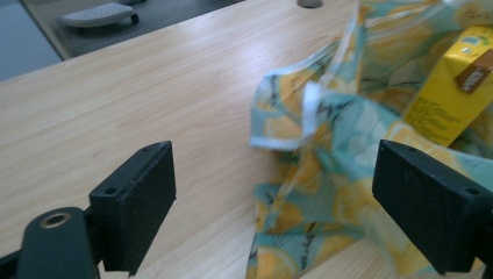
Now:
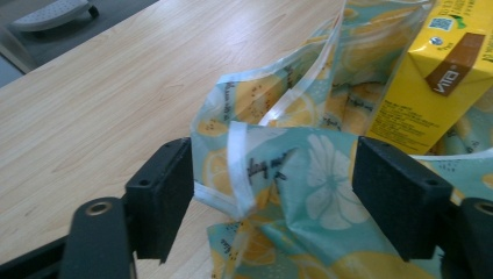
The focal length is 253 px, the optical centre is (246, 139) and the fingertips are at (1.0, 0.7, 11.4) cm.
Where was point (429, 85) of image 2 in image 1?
[457, 84]
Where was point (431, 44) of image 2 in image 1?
[463, 52]
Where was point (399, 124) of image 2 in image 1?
[427, 119]
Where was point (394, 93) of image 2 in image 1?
[427, 91]
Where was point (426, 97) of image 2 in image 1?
[453, 94]
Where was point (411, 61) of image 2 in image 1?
[445, 63]
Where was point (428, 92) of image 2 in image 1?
[455, 90]
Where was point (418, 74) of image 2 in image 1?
[449, 75]
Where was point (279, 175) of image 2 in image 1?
[337, 117]
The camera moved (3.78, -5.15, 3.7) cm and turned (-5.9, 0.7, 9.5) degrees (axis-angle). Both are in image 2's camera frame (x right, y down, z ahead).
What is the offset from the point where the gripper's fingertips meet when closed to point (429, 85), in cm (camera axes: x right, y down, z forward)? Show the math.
Match in image 1: (457, 84)
Lens distortion: small
Corrected for the turn = (457, 84) rotated by (5.9, -0.7, -9.5) degrees = (445, 22)
Parallax in y = 22 - 85 = -63 px
Pixels from centre = 22 - 139 = -117 px
Depth = (focal length * move down - pixels from centre * move ahead) / parallax = (253 * (-5.15) - (-117) * 3.7) / (-63) = (-1302.95 - (-432.9)) / (-63) = -870.05 / (-63) = 13.8 cm
Right of the camera = (x - centre x) * depth / focal length = (429 - 246) * 13.8 / 253 = 10.0 cm
Down from the camera = (y - centre y) * depth / focal length = (85 - 139) * 13.8 / 253 = -2.9 cm
Offset = (right, down, depth) - fingertips = (10.0, -2.9, 13.8) - (1.0, 0.7, 11.4) = (9.0, -3.6, 2.4) cm
Would closing now pinch that exact spot? no
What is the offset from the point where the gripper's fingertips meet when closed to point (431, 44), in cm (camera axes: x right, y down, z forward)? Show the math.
Match in image 1: (463, 52)
Lens distortion: small
Corrected for the turn = (463, 52) rotated by (5.9, -0.7, -9.5) degrees = (448, -14)
Parallax in y = -14 - 44 = -58 px
Pixels from centre = -14 - 139 = -153 px
Depth = (focal length * move down - pixels from centre * move ahead) / parallax = (253 * (-5.15) - (-153) * 3.7) / (-58) = (-1302.95 - (-566.1)) / (-58) = -736.85 / (-58) = 12.7 cm
Right of the camera = (x - centre x) * depth / focal length = (431 - 246) * 12.7 / 253 = 9.3 cm
Down from the camera = (y - centre y) * depth / focal length = (44 - 139) * 12.7 / 253 = -4.8 cm
Offset = (right, down, depth) - fingertips = (9.3, -4.8, 12.7) - (1.0, 0.7, 11.4) = (8.3, -5.5, 1.3) cm
Would closing now pinch that exact spot? no
